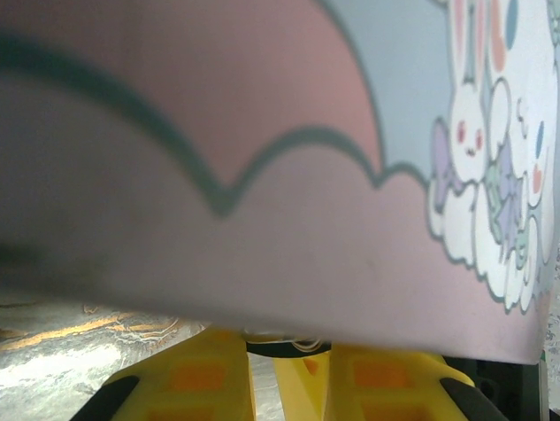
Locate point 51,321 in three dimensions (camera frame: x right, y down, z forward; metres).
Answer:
(-0.060, 0.029, 0.091)

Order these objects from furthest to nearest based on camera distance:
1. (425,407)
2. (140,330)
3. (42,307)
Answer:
(140,330) → (42,307) → (425,407)

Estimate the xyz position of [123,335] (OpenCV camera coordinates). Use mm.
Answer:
(-49, 39, 108)

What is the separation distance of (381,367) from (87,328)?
0.267 ft

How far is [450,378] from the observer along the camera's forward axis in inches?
2.45

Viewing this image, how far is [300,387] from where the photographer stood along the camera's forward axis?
120 mm

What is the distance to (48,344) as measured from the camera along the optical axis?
0.302ft

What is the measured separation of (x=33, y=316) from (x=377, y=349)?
0.278 feet

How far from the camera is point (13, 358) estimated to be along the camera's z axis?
8.6cm

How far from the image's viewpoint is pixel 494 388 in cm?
13.4

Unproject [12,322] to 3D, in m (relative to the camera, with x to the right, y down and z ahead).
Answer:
(-0.066, 0.027, 0.085)

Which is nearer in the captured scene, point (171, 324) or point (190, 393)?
point (190, 393)

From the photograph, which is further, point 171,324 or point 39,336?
point 171,324

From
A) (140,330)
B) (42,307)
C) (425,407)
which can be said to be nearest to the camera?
(425,407)

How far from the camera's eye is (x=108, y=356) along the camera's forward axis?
106 millimetres

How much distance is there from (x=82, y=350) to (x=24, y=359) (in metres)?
0.014

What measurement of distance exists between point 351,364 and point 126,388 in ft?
0.135

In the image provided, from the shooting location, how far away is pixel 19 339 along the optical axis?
8.6 cm

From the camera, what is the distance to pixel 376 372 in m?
0.070

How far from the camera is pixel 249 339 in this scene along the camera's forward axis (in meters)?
0.082

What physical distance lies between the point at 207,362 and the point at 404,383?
39 mm

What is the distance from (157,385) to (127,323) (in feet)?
0.178

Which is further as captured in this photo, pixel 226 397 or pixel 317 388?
pixel 317 388
